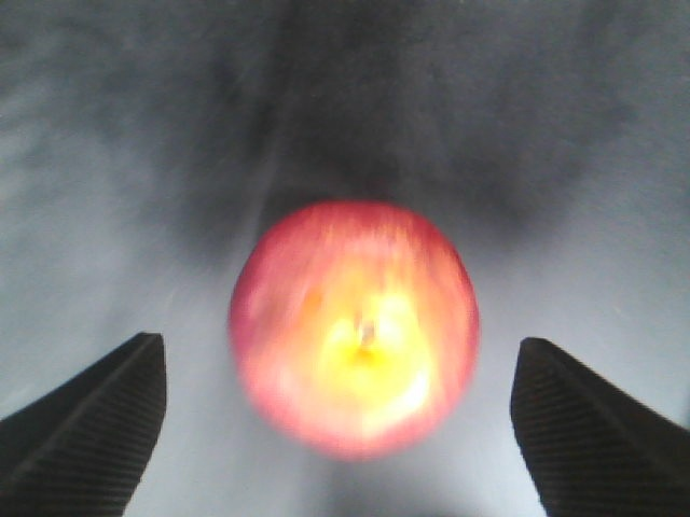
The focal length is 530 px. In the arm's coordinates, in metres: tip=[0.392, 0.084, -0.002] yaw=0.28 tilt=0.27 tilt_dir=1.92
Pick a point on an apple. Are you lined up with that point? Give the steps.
Apple: at (353, 317)
Where the gripper would land: (347, 336)
Offset right in the picture ≈ 0.001 m
Offset up in the picture ≈ 0.005 m
Picture right, in the arm's axes = (cos(yaw), sin(yaw)) = (cos(0.28), sin(0.28)) = (0.961, 0.276)
Picture up, in the arm's axes = (-sin(yaw), cos(yaw)) = (-0.276, 0.961)
Move = offset right · picture right + offset up · picture up = 0.001 · (0.961, 0.276) + 0.005 · (-0.276, 0.961) = (0.000, 0.005) m
Target = tip + move = (0.392, 0.084) + (0.000, 0.005) = (0.392, 0.089) m
Length of the move = √(0.000² + 0.005²) = 0.005 m
Lined up (within 0.02 m)? 0.005 < 0.02, so yes
